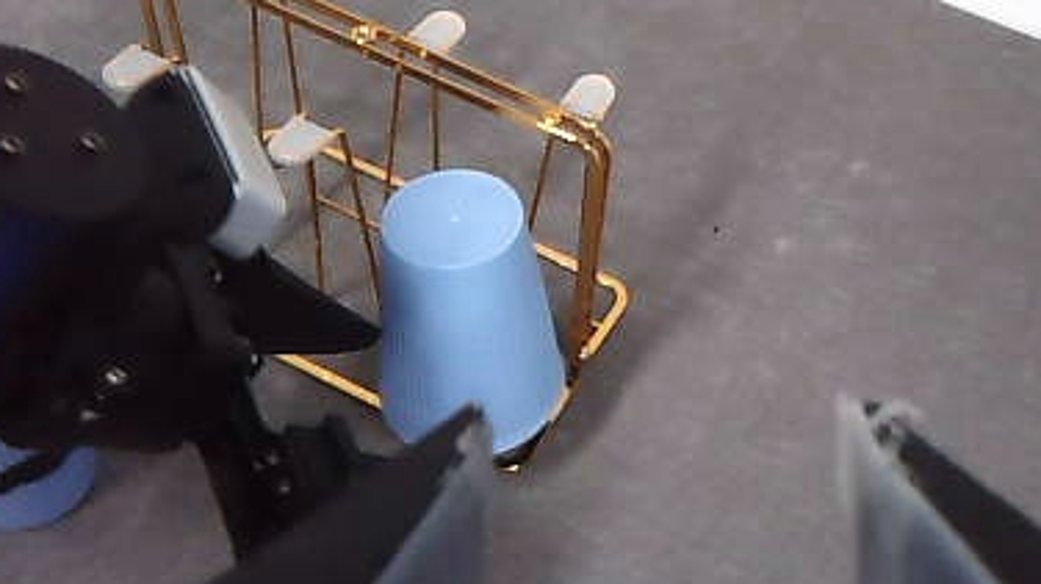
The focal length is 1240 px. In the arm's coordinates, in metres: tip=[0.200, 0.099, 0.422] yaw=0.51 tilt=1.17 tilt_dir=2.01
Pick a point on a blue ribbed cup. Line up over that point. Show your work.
Blue ribbed cup: at (463, 294)
Where the gripper would land: below the image
Offset right in the image ≈ -0.040 m
Offset up in the image ≈ 0.238 m
Image right, in the arm's axes = (cos(yaw), sin(yaw)) = (cos(0.51), sin(0.51)) = (0.873, 0.488)
Image up, in the arm's axes = (-sin(yaw), cos(yaw)) = (-0.488, 0.873)
Move = offset right * image right + offset up * image up = -0.040 * (0.873, 0.488) + 0.238 * (-0.488, 0.873) = (-0.151, 0.188) m
Target = tip + move = (0.200, 0.099) + (-0.151, 0.188) = (0.049, 0.287) m
Length of the move = sqrt((-0.151)^2 + 0.188^2) = 0.241 m
Already lined up (within 0.02 m)? 0.241 >= 0.02, so no
